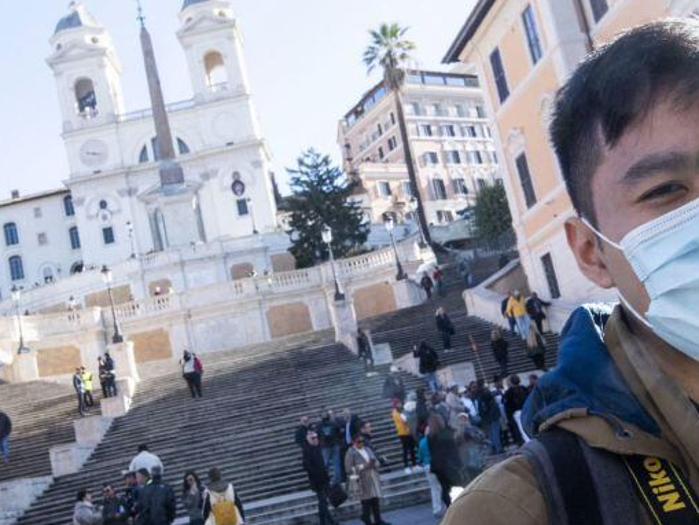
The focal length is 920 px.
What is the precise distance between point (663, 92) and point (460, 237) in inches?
2645

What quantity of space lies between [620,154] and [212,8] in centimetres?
8042

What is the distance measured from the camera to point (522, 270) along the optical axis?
32.5 metres

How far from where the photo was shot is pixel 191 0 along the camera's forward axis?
79.4m

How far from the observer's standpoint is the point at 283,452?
68.2 feet

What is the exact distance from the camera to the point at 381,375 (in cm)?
2622

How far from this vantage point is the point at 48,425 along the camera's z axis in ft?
88.0

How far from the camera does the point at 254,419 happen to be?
2380 centimetres

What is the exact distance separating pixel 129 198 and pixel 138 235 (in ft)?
11.6

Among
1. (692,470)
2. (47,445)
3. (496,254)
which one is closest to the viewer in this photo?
(692,470)

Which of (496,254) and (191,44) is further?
(191,44)

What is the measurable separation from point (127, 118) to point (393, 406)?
2481 inches

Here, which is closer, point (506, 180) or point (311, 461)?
point (311, 461)

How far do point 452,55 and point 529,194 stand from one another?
22.4ft

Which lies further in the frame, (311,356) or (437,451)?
(311,356)

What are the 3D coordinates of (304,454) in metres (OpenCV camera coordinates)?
(-0.76, 3.24, 15.42)

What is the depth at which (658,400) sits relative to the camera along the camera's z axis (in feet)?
4.83

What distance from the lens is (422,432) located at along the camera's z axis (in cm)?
1555

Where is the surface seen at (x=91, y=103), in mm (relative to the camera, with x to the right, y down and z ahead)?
(-21700, -13281, 78483)

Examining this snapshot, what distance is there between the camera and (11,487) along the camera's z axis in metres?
19.8

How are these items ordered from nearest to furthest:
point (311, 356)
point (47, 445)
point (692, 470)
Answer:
point (692, 470)
point (47, 445)
point (311, 356)

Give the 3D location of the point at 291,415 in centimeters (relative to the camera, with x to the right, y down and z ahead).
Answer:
(-149, 396, 2364)

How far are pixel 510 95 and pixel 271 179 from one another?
160ft
